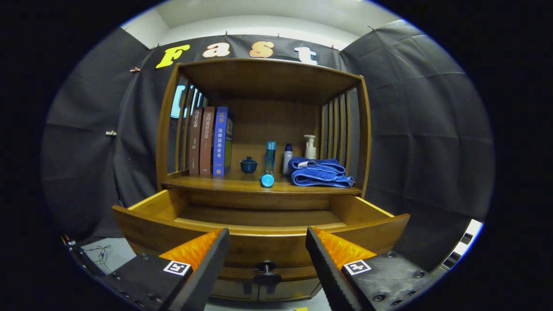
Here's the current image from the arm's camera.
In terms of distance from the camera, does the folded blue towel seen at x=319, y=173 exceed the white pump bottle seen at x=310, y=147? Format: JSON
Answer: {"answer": false}
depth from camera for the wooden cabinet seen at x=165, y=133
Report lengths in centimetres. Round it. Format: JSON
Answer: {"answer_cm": 35}
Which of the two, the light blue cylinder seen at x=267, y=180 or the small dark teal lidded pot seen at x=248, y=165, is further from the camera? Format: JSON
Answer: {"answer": "small dark teal lidded pot"}
